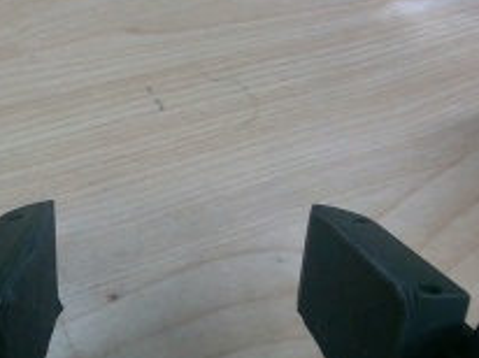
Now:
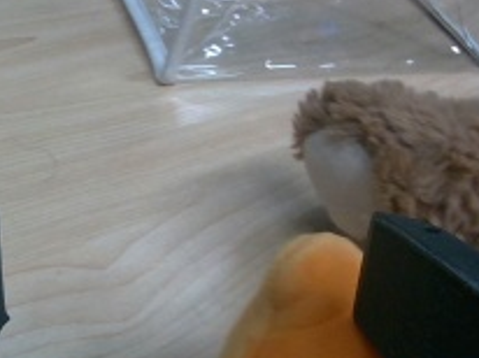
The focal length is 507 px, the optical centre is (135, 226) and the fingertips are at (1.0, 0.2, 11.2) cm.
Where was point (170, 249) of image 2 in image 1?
[436, 230]
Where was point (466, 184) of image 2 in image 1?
out of view
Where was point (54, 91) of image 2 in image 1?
[238, 2]
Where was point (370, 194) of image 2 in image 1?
out of view
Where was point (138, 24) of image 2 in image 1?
out of view
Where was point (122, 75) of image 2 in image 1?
out of view
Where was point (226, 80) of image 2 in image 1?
out of view
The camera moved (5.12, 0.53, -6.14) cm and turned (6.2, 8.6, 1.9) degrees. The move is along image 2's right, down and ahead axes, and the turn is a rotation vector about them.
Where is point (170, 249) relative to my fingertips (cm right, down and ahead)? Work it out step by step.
Match in image 1: (436, 230)
Lens distortion: small
With the camera's turn undone = (436, 230) rotated by (-6.2, -8.6, -1.9) degrees = (343, 275)
Shift in x = 343 − 170 = 173 px
Pixels from centre = 343 − 135 = 208 px
Depth = (focal length × move right − pixels from centre × move ahead) / shift = (507 × 5.12 − 208 × (-6.14)) / 173 = (2595.84 − (-1277.12)) / 173 = 3872.96 / 173 = 22.4 cm
Right of the camera = (x − centre x) × depth / focal length = (170 − 135) × 22.4 / 507 = 1.5 cm
Down from the camera = (y − centre y) × depth / focal length = (249 − 226) × 22.4 / 507 = 1.0 cm
From the fingertips = (right, down, depth) − fingertips = (1.5, 1.0, 22.4) − (1.0, 0.2, 11.2) = (0.5, 0.8, 11.2) cm
If I closed now, would that point be between the fingertips? no
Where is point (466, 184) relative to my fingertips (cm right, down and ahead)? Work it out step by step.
Match in image 1: out of view, so can't triangulate
Depth ≈ 16.6 cm
Right of the camera ≈ 11.0 cm
Down from the camera ≈ -1.4 cm
From the fingertips = (right, down, depth) − fingertips = (11.0, -1.4, 16.6) − (1.0, 0.2, 11.2) = (10.0, -1.6, 5.4) cm
If I closed now, would that point be between the fingertips? no
